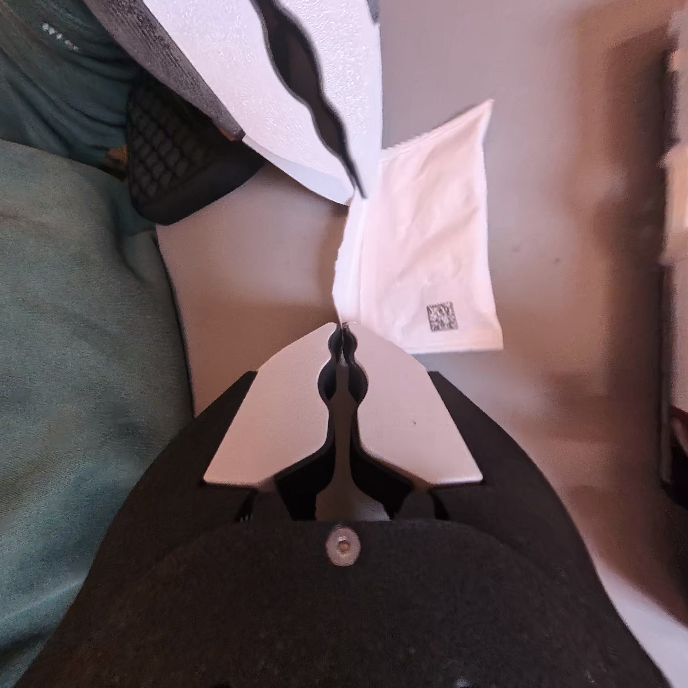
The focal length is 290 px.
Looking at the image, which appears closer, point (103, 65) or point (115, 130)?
point (103, 65)

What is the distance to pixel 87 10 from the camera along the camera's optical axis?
0.627 feet

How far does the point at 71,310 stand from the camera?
192mm

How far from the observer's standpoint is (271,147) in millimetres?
114

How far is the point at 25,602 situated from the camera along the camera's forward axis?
6.05 inches

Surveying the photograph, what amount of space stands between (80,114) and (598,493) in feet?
1.43

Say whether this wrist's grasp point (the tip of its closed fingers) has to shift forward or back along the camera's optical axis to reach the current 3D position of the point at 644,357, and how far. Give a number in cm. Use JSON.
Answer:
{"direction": "back", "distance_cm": 5.2}

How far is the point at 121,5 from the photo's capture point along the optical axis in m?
0.09

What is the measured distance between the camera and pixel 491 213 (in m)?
0.12

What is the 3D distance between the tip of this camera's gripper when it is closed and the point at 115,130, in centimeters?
32.0

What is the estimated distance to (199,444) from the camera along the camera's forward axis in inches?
2.81

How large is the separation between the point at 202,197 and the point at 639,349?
255 millimetres

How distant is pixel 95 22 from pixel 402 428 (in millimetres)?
327

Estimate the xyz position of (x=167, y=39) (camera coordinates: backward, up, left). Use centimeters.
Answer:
(-9.2, 9.7, 5.6)

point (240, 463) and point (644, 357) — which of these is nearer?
point (240, 463)

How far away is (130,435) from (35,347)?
0.253 feet

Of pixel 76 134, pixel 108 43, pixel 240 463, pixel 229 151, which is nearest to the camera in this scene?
pixel 240 463

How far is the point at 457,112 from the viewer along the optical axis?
12.1 cm

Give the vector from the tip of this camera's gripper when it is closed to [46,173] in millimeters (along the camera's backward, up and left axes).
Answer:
(-65, 115, 216)

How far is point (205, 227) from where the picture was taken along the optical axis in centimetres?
22.5

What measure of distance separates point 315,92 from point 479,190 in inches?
4.58

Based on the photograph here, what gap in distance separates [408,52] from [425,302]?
0.12m

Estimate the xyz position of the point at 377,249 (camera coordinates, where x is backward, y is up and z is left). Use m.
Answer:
(-0.138, 0.045, -0.016)

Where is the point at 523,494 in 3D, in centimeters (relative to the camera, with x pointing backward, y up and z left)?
(-6.1, -3.2, -3.8)

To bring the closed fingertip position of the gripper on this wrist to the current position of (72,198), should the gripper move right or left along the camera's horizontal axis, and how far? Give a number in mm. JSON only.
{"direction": "left", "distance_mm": 201}

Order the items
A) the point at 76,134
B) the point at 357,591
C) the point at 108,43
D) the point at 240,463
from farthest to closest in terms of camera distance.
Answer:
1. the point at 76,134
2. the point at 108,43
3. the point at 240,463
4. the point at 357,591

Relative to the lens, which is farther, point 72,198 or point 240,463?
point 72,198
